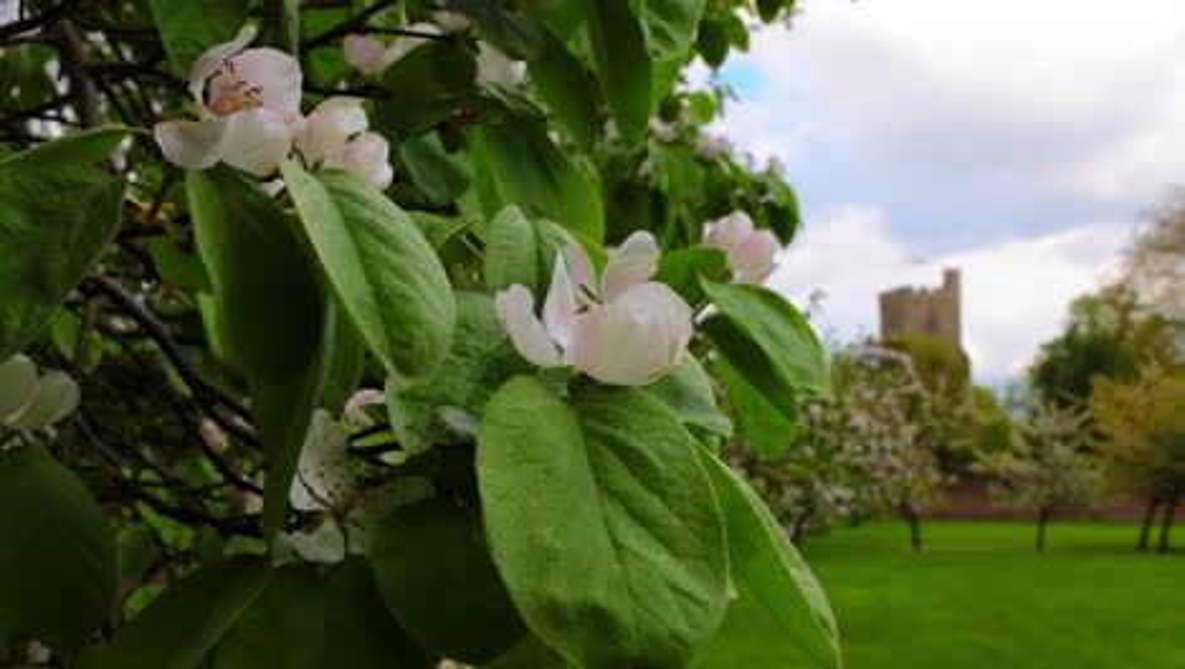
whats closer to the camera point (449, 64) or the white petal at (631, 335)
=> the white petal at (631, 335)
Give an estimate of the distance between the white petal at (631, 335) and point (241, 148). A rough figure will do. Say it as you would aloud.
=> eleven centimetres
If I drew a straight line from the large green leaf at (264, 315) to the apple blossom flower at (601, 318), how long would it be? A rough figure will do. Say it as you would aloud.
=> eight centimetres
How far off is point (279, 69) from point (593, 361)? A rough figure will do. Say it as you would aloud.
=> twelve centimetres
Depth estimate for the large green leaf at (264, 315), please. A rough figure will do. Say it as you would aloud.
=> forty-two centimetres
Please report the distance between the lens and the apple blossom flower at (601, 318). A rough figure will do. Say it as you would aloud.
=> forty-two centimetres
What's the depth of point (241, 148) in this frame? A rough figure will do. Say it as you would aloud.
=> forty-four centimetres
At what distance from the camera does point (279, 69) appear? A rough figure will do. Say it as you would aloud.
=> forty-six centimetres
